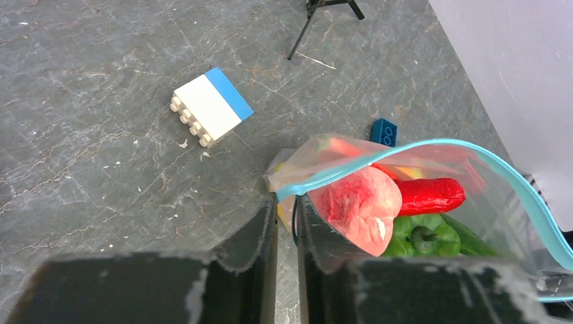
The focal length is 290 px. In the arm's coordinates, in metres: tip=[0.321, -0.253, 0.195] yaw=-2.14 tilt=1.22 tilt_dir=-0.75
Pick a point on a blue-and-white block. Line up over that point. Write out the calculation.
Blue-and-white block: pixel (211, 107)
Going straight down, the gripper lands at: (210, 226)
Offset right in the picture ≈ -0.014 m
Offset up in the picture ≈ 0.119 m
Picture right, in the arm's axes = (cos(yaw), sin(yaw)) = (cos(-2.14), sin(-2.14)) = (-0.539, -0.842)
Picture up, in the arm's axes = (-sin(yaw), cos(yaw)) = (0.842, -0.539)
Move = offset right × picture right + offset up × picture up = -0.014 × (-0.539, -0.842) + 0.119 × (0.842, -0.539) = (0.108, -0.052) m
New position = tip + move = (0.321, -0.253) + (0.108, -0.052) = (0.429, -0.305) m
Distance to move = √(0.108² + (-0.052)²) = 0.120 m
Lined up to begin with (within 0.02 m)? 0.120 ≥ 0.02, so no
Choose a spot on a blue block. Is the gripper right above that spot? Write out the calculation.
Blue block: pixel (384, 129)
Going straight down, the gripper lands at: (210, 226)
Offset right in the picture ≈ 0.239 m
Offset up in the picture ≈ 0.146 m
Picture right, in the arm's axes = (cos(yaw), sin(yaw)) = (cos(-2.14), sin(-2.14)) = (-0.539, -0.842)
Picture up, in the arm's axes = (-sin(yaw), cos(yaw)) = (0.842, -0.539)
Move = offset right × picture right + offset up × picture up = 0.239 × (-0.539, -0.842) + 0.146 × (0.842, -0.539) = (-0.006, -0.280) m
New position = tip + move = (0.321, -0.253) + (-0.006, -0.280) = (0.315, -0.533) m
Distance to move = √((-0.006)² + (-0.280)²) = 0.280 m
Lined up (within 0.02 m)? 0.280 ≥ 0.02, so no
